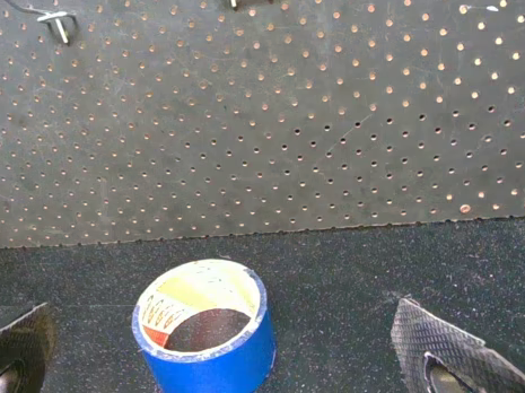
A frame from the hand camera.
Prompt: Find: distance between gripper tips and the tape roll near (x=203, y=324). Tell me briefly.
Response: The tape roll near (x=203, y=324) is 21 centimeters away.

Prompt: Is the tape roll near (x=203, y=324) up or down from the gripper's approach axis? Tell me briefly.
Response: Move down.

